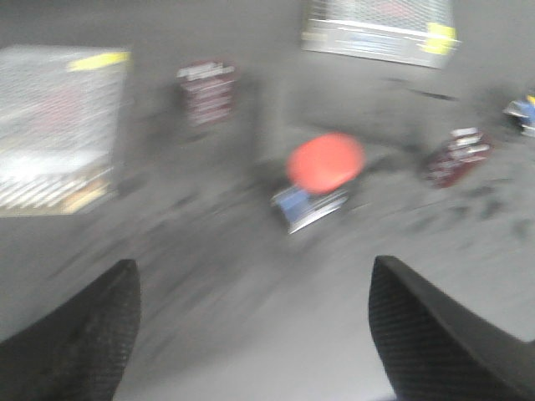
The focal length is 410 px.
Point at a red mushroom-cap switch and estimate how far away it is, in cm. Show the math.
Position in the image: (328, 160)
Opposite edges: (313, 138), (338, 187)
Size in the image = sqrt((338 - 313)**2 + (187 - 138)**2) = 55 px
Actual size ~ 3.8 cm
Depth = focal length * actual size / size in the image = 410 * 3.8 / 55 = 28.3 cm
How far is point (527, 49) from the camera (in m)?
0.45
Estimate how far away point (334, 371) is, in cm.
28.7
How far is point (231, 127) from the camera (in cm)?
37.4
